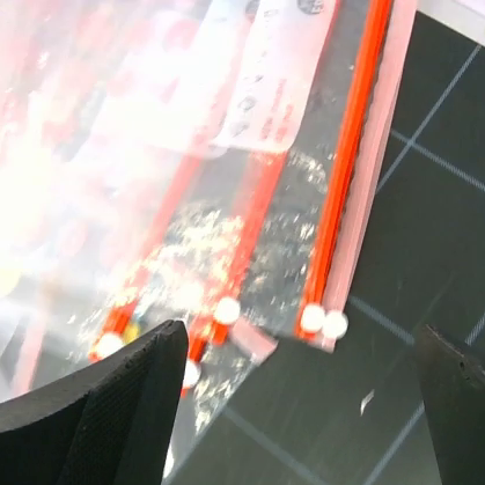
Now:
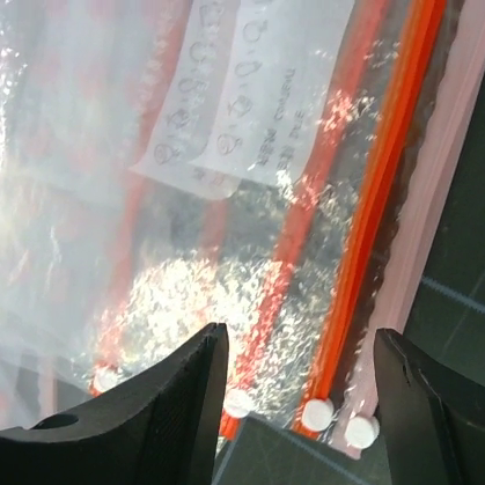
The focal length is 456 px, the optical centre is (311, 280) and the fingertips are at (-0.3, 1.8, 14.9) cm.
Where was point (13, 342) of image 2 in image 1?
[11, 310]
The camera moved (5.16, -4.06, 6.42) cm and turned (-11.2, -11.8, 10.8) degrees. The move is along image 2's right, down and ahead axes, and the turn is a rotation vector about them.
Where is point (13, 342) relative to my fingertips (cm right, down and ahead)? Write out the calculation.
In image 1: (11, 310)
Lens distortion: small
Corrected for the turn = (11, 310) rotated by (11.2, 11.8, -10.8) degrees = (133, 264)
Shift in x = 133 - 13 = 120 px
Pixels from centre = 133 - 311 = -178 px
Depth = (focal length × move right - pixels from centre × move ahead) / shift = (456 × 5.16 - (-178) × 6.42) / 120 = (2352.96 - (-1142.76)) / 120 = 3495.72 / 120 = 29.1 cm
Right of the camera ≈ -19.3 cm
Down from the camera ≈ 4.0 cm
Offset = (right, down, depth) - fingertips = (-19.3, 4.0, 29.1) - (-0.3, 1.8, 14.9) = (-19.0, 2.2, 14.2) cm
If I closed now, would that point be between the fingertips? no
